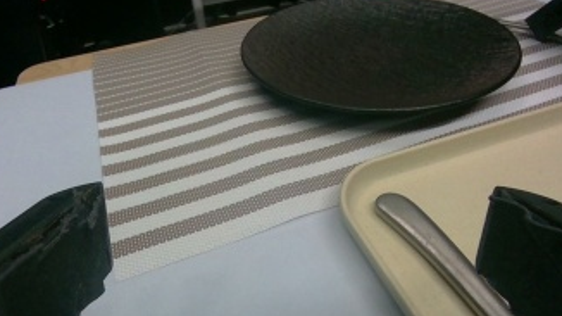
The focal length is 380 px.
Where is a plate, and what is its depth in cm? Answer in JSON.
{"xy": [364, 52], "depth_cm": 31.3}
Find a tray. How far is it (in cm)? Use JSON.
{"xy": [549, 152], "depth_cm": 21.4}
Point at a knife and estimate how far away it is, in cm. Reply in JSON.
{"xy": [397, 209], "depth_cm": 18.6}
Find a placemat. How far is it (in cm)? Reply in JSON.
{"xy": [226, 163], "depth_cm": 23.6}
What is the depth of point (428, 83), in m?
0.27
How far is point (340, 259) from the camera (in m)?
0.18
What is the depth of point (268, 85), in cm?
25.8
